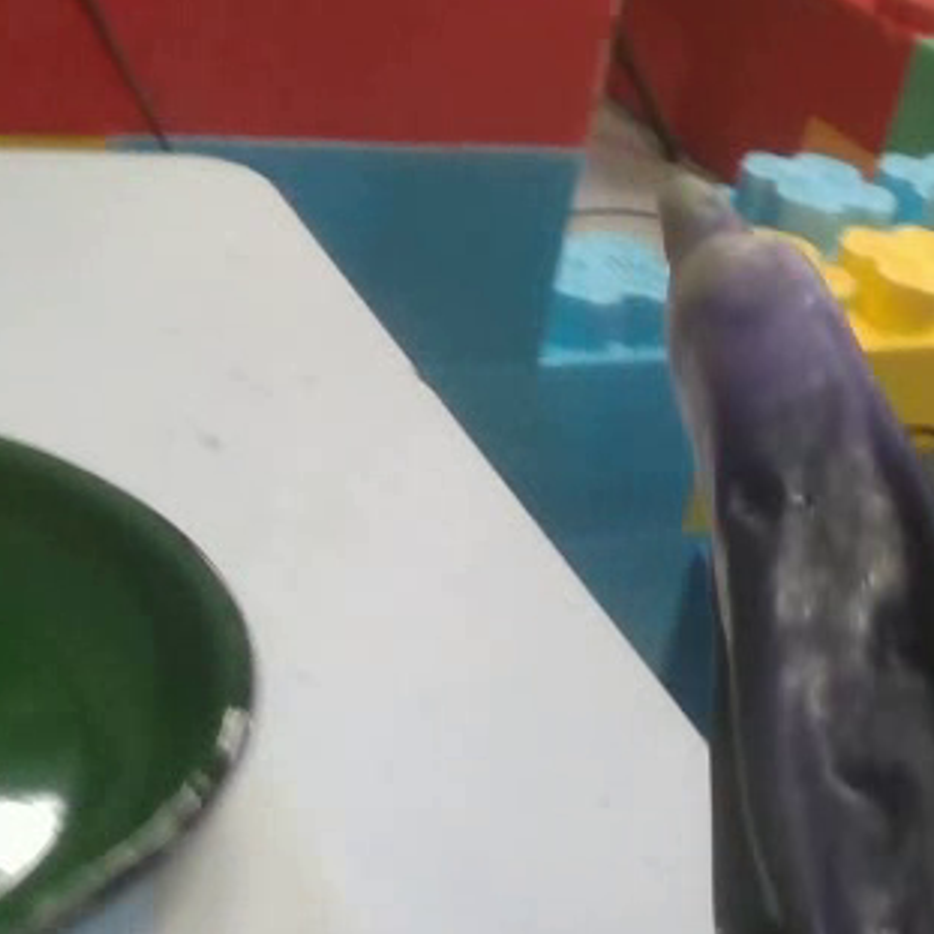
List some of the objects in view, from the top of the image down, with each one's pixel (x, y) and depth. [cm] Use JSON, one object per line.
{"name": "blue toy block", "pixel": [812, 196], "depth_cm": 148.7}
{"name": "blue toy block", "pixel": [454, 250], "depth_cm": 113.0}

